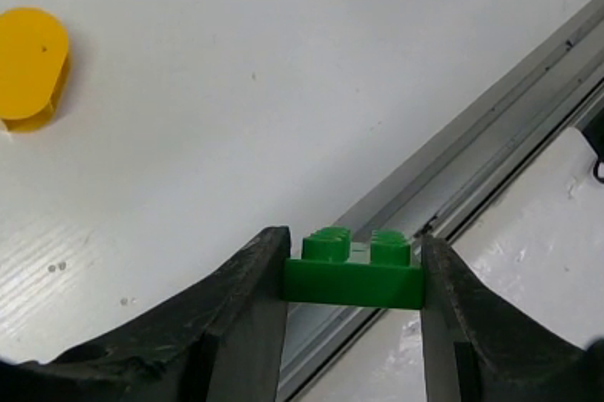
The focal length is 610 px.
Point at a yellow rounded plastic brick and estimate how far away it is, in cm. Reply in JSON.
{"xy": [17, 80], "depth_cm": 31.3}
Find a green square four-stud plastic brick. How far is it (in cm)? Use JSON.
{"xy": [338, 272], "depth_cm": 13.6}
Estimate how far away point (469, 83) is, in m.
0.469
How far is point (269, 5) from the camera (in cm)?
41.1
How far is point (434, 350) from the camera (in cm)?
10.7
